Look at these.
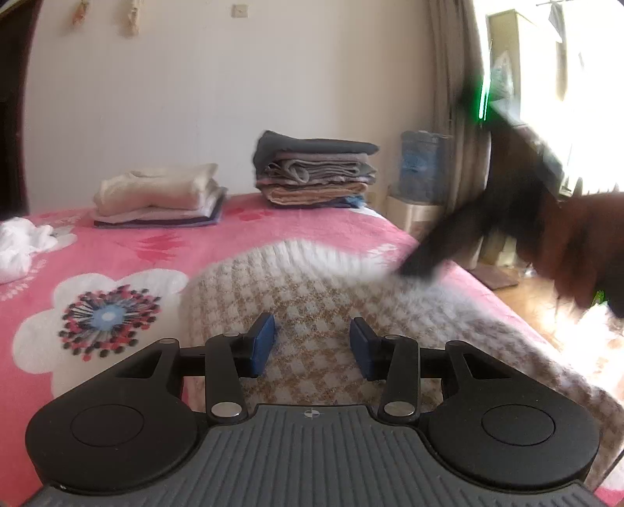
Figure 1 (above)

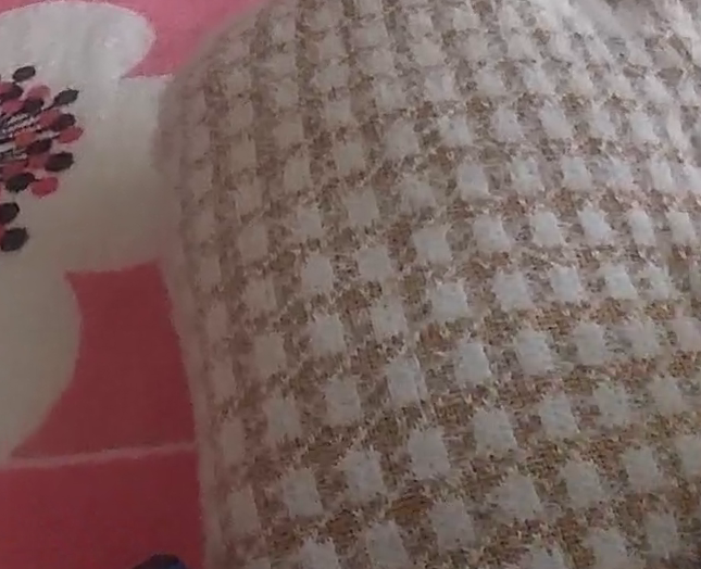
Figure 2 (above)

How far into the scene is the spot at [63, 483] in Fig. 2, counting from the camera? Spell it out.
One hundred ninety-six millimetres
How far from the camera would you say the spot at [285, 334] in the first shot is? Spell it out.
One hundred thirty-four millimetres
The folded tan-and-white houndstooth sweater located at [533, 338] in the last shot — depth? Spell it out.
One hundred forty-nine millimetres
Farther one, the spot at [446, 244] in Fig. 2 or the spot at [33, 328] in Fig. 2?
The spot at [33, 328] in Fig. 2
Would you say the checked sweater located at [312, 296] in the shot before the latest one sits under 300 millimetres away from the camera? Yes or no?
Yes
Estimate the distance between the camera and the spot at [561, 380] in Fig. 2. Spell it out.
One hundred forty-five millimetres
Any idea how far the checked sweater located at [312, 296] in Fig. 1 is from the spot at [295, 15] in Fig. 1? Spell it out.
One thousand six hundred twenty-six millimetres
